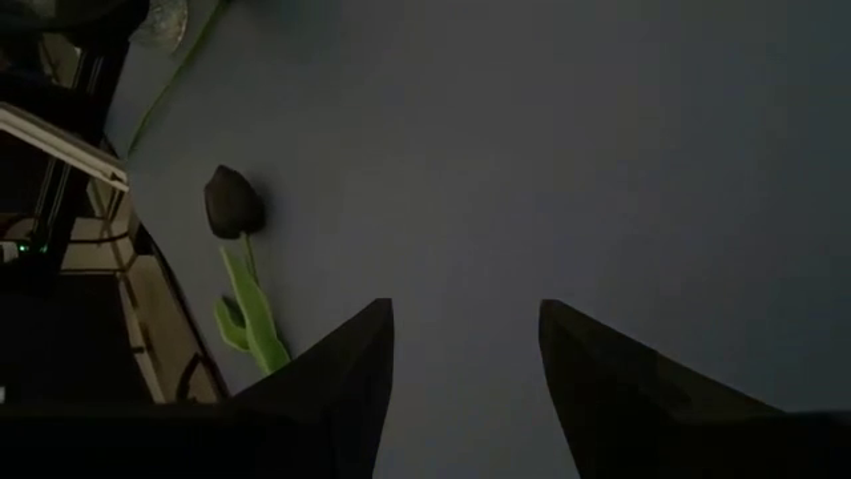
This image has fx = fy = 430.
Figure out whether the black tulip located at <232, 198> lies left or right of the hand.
left
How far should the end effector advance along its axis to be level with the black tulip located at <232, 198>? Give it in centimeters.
about 16.5 cm
